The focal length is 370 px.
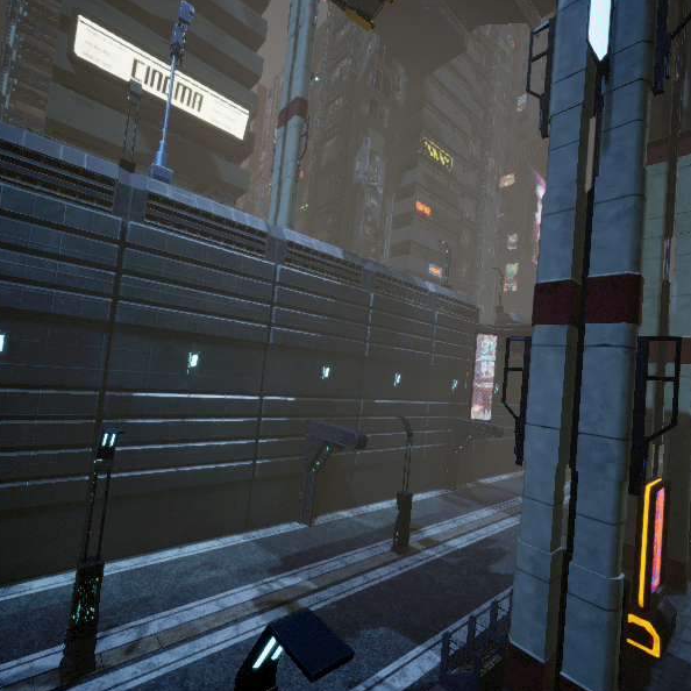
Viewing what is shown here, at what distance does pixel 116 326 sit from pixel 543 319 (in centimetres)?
1349

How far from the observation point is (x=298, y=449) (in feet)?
58.2

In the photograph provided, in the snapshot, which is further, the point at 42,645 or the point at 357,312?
the point at 357,312

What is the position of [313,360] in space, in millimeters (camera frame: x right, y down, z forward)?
(-1585, 743, 18491)

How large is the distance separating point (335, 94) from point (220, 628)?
43.1 metres

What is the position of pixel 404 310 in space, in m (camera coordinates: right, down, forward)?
(3.56, -2.12, 22.54)

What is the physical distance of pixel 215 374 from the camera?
50.2 ft

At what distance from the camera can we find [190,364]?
47.7ft

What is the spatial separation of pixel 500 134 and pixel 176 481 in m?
61.7

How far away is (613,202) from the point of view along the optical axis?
8609mm

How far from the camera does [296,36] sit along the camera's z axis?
72.5 feet

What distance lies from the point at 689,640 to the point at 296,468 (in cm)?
1502

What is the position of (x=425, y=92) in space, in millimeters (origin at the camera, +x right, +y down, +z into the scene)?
(8198, -25952, 38687)

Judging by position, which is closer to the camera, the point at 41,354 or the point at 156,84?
the point at 41,354

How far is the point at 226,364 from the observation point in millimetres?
15599

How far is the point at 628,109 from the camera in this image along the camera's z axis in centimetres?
865

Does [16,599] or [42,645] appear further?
[16,599]

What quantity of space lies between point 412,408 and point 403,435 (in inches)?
69.6

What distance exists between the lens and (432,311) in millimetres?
24336

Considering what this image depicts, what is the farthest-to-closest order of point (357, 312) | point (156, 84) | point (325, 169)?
point (325, 169)
point (156, 84)
point (357, 312)

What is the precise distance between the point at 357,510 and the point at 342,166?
30.2 metres

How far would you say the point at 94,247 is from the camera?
40.7 feet

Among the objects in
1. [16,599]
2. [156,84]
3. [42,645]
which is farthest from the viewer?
[156,84]
